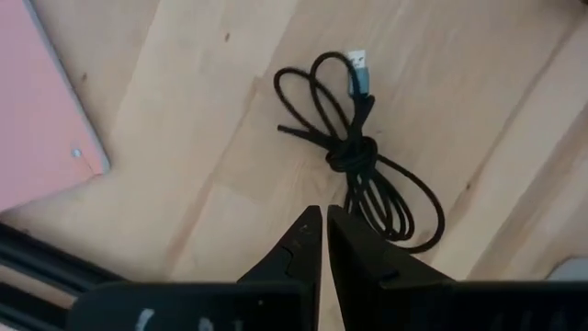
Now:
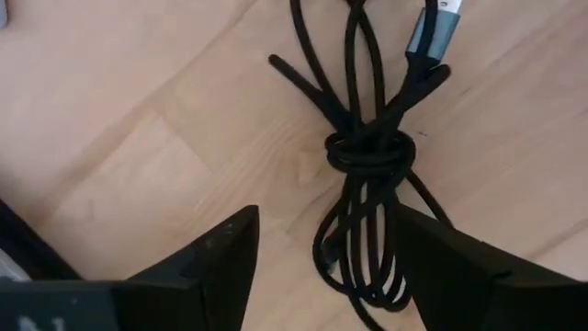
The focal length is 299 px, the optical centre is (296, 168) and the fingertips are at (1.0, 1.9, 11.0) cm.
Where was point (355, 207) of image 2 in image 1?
[357, 188]
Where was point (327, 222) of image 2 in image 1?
[347, 204]
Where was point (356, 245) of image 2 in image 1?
[367, 208]
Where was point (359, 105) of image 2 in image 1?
[335, 130]
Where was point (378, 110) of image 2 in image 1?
[347, 129]
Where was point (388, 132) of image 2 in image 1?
[358, 140]
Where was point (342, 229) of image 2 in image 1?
[355, 203]
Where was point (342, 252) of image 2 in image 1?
[361, 216]
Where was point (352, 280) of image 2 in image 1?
[375, 230]
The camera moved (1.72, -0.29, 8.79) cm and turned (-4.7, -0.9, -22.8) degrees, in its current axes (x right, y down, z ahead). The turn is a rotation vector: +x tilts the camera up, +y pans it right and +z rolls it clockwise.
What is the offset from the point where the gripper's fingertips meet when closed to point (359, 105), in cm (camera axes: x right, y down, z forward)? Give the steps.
In image 1: (335, 130)
Lens distortion: small
Without the rotation = (335, 130) rotated by (4.7, 0.9, 22.8) degrees = (357, 125)
Parallax in y = 125 − 105 = 20 px
Pixels from centre = 125 − 168 = -43 px
Depth = (focal length × move down − pixels from centre × move ahead) / parallax = (299 × (-0.29) − (-43) × 8.79) / 20 = (-86.71 − (-377.97)) / 20 = 291.26 / 20 = 14.6 cm
Right of the camera = (x − centre x) × depth / focal length = (359 − 296) × 14.6 / 299 = 3.1 cm
Down from the camera = (y − centre y) × depth / focal length = (105 − 168) × 14.6 / 299 = -3.1 cm
From the fingertips = (right, down, depth) − fingertips = (3.1, -3.1, 14.6) − (1.0, 1.9, 11.0) = (2.1, -5.0, 3.6) cm
Is that point where the fingertips would close? no
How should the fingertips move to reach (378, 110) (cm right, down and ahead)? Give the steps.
In image 1: (347, 129)
Lens distortion: small
Without the rotation = (347, 129) rotated by (4.7, 0.9, 22.8) degrees = (368, 128)
Parallax in y = 128 − 110 = 18 px
Pixels from centre = 128 − 168 = -40 px
Depth = (focal length × move down − pixels from centre × move ahead) / parallax = (299 × (-0.29) − (-40) × 8.79) / 18 = (-86.71 − (-351.6)) / 18 = 264.89 / 18 = 14.7 cm
Right of the camera = (x − centre x) × depth / focal length = (378 − 296) × 14.7 / 299 = 4.0 cm
Down from the camera = (y − centre y) × depth / focal length = (110 − 168) × 14.7 / 299 = -2.9 cm
From the fingertips = (right, down, depth) − fingertips = (4.0, -2.9, 14.7) − (1.0, 1.9, 11.0) = (3.0, -4.8, 3.7) cm
Is that point where the fingertips would close? no
